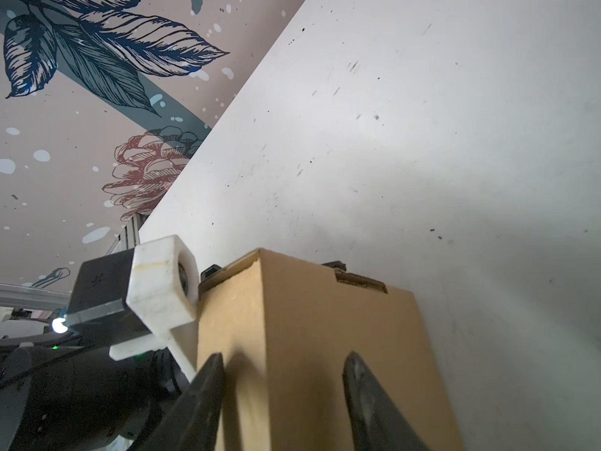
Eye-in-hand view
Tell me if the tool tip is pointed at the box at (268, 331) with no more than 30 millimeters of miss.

Yes.

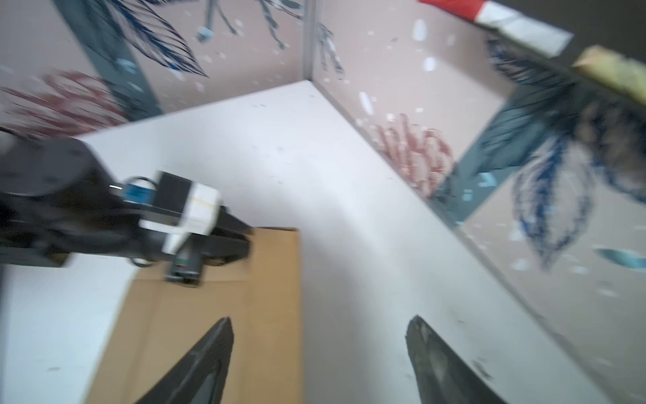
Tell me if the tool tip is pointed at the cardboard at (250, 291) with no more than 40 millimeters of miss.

No.

